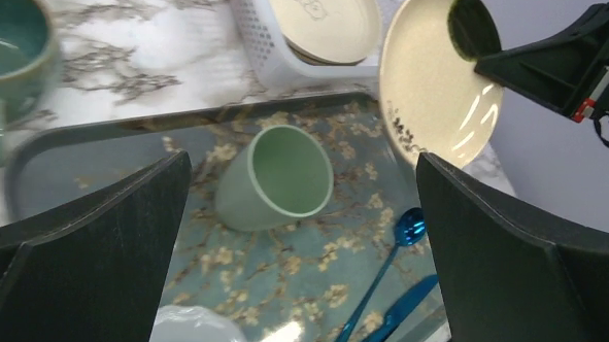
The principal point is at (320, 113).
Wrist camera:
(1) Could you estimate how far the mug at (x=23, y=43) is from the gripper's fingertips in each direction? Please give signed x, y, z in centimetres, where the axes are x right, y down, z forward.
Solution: -23.8, -7.6, 17.9
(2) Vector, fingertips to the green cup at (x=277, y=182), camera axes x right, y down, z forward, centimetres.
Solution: -3.4, 4.8, 23.8
